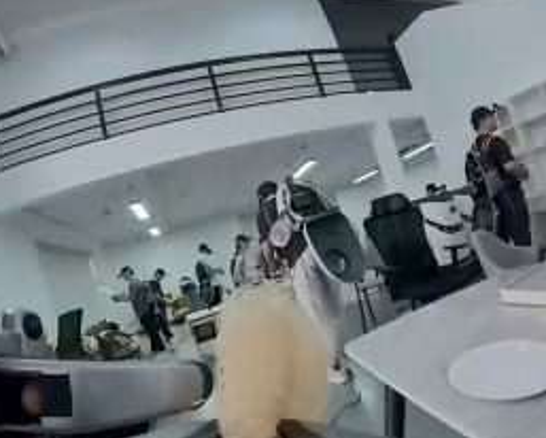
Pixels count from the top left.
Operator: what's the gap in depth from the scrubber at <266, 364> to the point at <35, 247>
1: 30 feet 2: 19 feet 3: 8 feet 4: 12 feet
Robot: 4
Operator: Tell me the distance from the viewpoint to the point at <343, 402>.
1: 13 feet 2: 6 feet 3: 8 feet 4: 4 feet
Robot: 2
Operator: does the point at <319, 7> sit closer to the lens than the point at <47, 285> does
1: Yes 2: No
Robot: 2
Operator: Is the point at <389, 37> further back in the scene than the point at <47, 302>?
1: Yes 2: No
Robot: 1
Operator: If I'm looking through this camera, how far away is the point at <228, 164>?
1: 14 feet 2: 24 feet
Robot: 1
